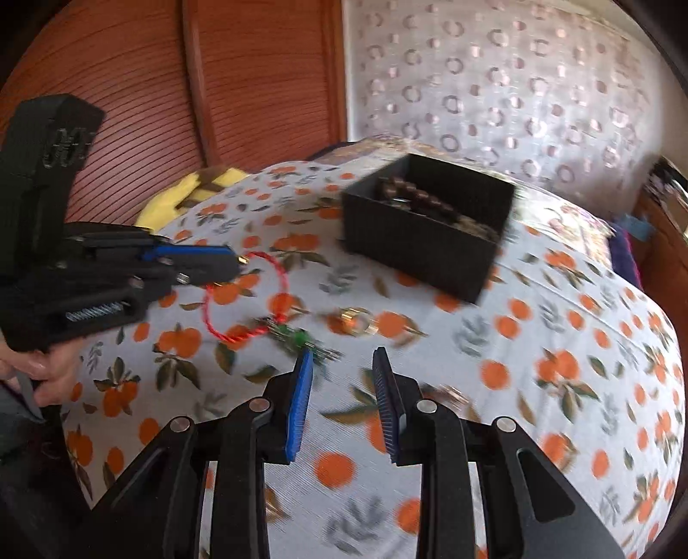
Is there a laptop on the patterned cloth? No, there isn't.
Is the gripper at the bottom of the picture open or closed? It is open.
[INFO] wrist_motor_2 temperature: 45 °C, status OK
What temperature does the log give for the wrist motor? 45 °C
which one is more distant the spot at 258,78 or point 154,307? The spot at 258,78
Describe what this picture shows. Two black grippers reach over a white cloth printed with orange fruit and leaves, where a black open box and some small jewelry-like items sit, and one gripper is by a red loop.
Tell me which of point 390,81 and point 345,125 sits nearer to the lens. Point 390,81
